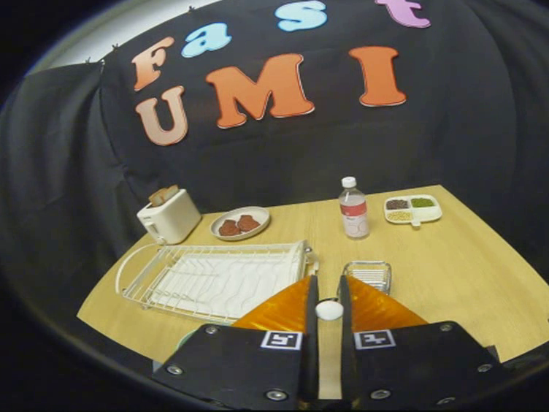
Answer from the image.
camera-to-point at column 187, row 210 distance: 82.2 centimetres.
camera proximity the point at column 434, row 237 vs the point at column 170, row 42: The point at column 434, row 237.
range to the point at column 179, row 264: 64.5 centimetres.
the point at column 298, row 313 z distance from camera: 10.3 centimetres.
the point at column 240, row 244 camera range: 68.4 centimetres.
